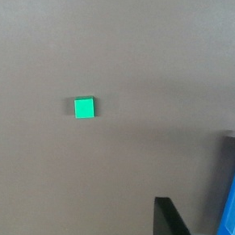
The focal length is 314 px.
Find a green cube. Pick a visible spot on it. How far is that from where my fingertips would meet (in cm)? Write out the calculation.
Where the fingertips would meet: pixel (62, 217), depth ≈ 16.4 cm
Green cube: pixel (85, 107), depth ≈ 59.3 cm
Ahead = object depth - fingertip depth = 59.3 - 16.4 = 42.9 cm
Right of the fingertips ≈ 1.6 cm
Down from the fingertips ≈ -4.5 cm
Distance = sqrt(ahead^2 + right^2 + down^2) = sqrt(42.9^2 + 1.6^2 + (-4.5)^2) = 43.2 cm
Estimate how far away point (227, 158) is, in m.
0.633
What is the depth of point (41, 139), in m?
0.640
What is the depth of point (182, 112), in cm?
61.8
